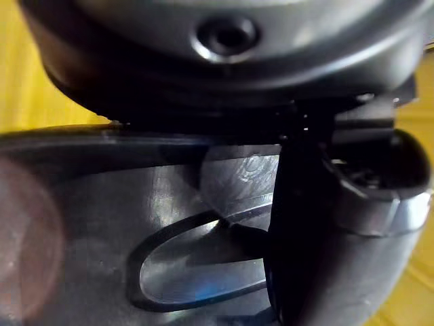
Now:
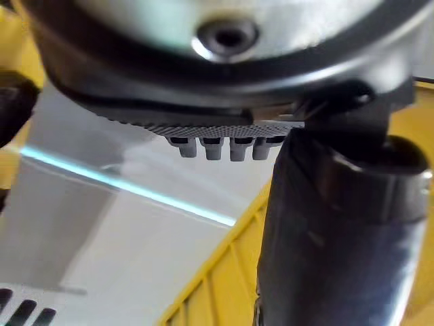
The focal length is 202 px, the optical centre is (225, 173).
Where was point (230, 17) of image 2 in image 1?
moved
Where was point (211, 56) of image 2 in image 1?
moved
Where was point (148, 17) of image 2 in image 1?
moved
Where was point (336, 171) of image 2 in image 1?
on the gripper
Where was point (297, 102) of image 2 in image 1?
on the gripper
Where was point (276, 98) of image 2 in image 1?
on the gripper
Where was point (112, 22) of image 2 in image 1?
on the gripper
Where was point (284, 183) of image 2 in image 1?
on the gripper
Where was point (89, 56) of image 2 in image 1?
on the gripper
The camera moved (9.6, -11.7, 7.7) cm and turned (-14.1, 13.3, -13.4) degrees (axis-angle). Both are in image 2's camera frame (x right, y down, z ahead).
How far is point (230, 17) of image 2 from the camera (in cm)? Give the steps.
Match in image 1: it moved, so can't triangulate
Depth by eye ≈ 3.9 cm
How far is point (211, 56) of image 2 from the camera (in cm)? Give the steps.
Match in image 1: it moved, so can't triangulate
Depth by eye ≈ 4.5 cm
